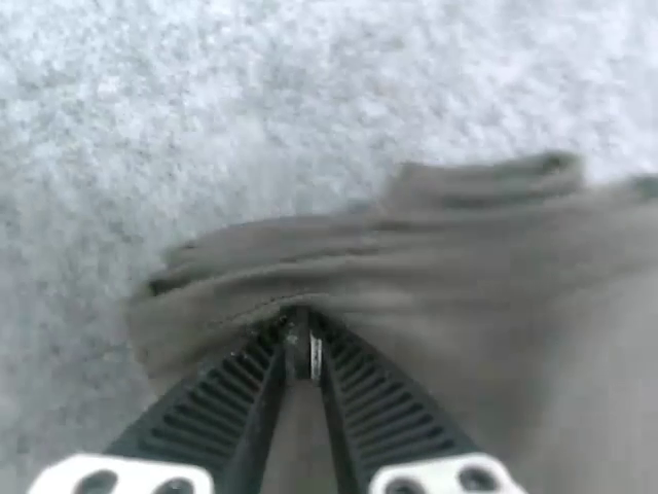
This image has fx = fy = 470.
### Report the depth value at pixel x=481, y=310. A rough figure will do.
0.15 m

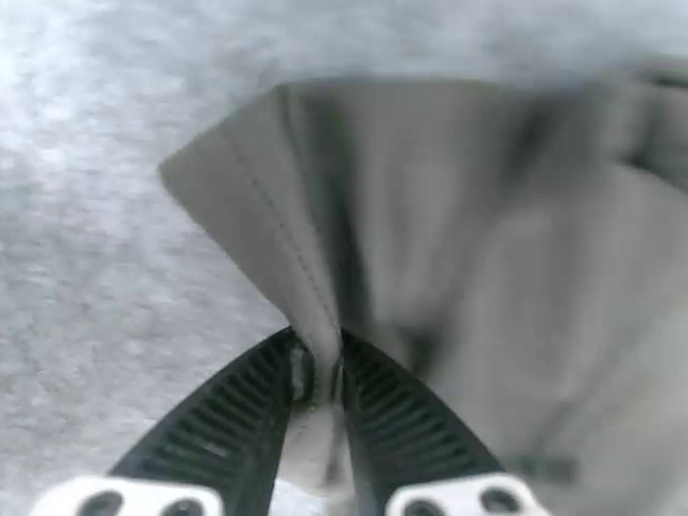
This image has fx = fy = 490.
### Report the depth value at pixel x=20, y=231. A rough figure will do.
0.13 m

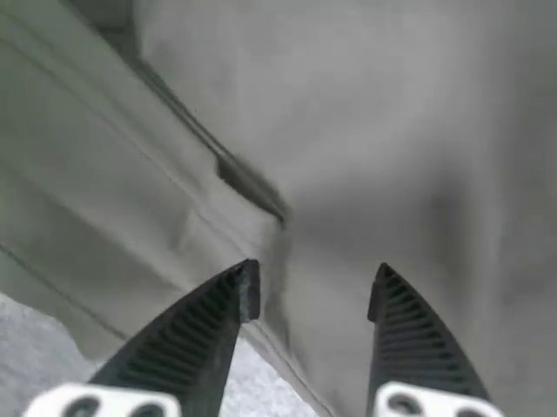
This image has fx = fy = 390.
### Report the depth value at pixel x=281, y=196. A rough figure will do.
0.14 m

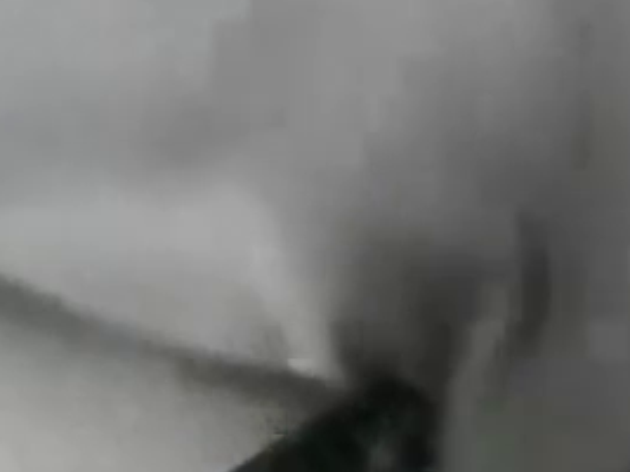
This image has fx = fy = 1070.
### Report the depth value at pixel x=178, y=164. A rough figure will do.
0.14 m

